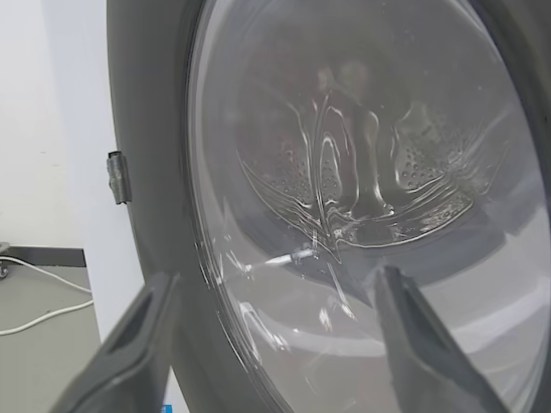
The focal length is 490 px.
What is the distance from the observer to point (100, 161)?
18.49 inches

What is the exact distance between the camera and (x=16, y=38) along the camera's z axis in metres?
1.014

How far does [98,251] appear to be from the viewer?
0.515 m

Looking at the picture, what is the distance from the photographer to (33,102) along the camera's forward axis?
1.062 m

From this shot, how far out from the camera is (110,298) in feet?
1.760

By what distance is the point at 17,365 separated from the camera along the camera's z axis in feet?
2.900

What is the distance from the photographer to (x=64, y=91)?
1.481 feet

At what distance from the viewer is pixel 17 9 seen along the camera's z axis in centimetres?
99.0
